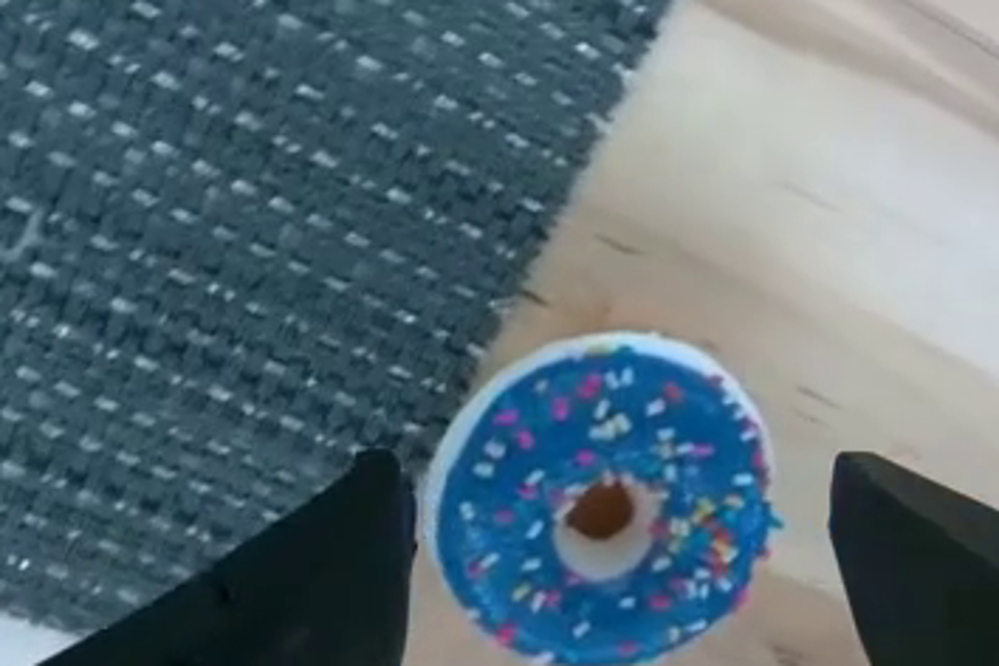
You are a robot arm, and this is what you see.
<question>open gripper how much for the small blue-iced sprinkled donut at (596,483)?</question>
<answer>About 0.047 metres.</answer>
